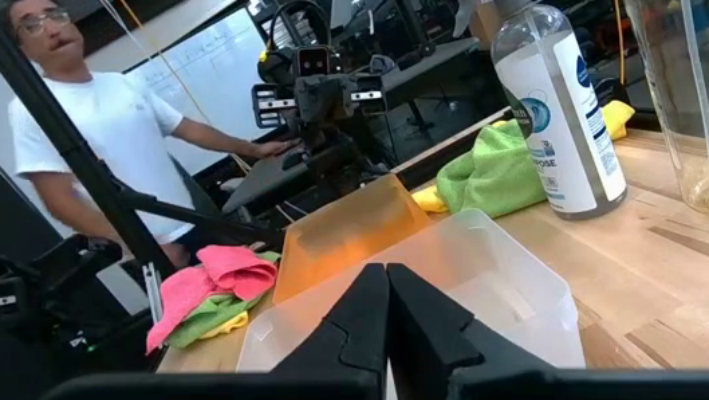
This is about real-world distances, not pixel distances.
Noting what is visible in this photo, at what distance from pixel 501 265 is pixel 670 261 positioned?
12.6 cm

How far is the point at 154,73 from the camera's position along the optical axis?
3.625 meters

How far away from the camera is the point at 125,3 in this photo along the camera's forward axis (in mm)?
3499

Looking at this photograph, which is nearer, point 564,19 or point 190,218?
point 564,19

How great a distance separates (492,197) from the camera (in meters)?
0.525

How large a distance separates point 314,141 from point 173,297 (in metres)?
0.313

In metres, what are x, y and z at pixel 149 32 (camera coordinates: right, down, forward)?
(-1.692, -1.374, 3.569)

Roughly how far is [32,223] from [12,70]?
257.3 centimetres

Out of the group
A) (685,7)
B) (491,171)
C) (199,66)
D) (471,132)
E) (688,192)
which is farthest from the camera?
(199,66)

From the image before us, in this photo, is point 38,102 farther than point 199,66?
No

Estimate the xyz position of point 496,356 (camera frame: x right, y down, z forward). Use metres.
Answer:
(0.020, 0.022, 0.063)

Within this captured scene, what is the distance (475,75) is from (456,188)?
0.781 meters

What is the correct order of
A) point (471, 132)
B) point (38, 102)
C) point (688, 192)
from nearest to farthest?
point (688, 192)
point (38, 102)
point (471, 132)

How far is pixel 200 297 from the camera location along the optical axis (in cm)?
61.7

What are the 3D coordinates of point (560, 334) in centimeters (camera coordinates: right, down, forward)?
(11.8, 7.7, 25.0)

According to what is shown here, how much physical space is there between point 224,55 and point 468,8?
3676 millimetres

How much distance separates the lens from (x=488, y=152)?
571 mm

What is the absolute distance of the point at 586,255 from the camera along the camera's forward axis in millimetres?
387

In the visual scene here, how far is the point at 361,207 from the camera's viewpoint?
67.1 centimetres

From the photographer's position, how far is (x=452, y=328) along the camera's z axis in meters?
0.072

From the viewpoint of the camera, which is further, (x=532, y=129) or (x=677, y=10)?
(x=532, y=129)

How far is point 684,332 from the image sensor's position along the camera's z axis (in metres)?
0.276

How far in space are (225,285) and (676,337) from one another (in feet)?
1.766
